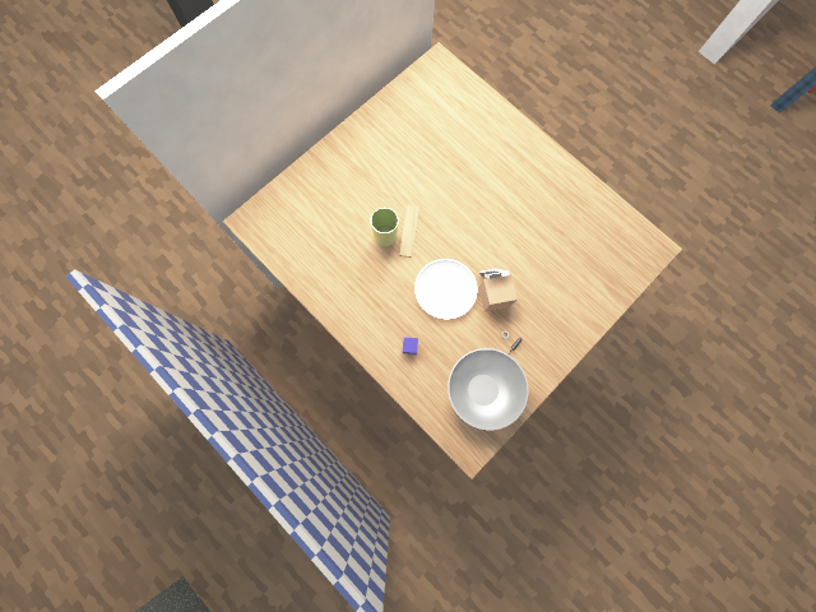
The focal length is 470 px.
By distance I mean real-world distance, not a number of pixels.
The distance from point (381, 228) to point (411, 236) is 70 millimetres.
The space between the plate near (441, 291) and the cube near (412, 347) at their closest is 62 millimetres.
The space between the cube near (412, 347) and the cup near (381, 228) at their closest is 216 millimetres.
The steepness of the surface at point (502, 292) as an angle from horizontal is 0°.
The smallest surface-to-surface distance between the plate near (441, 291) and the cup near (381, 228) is 91 millimetres.
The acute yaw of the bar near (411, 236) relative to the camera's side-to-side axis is 83°.
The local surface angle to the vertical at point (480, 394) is 90°.
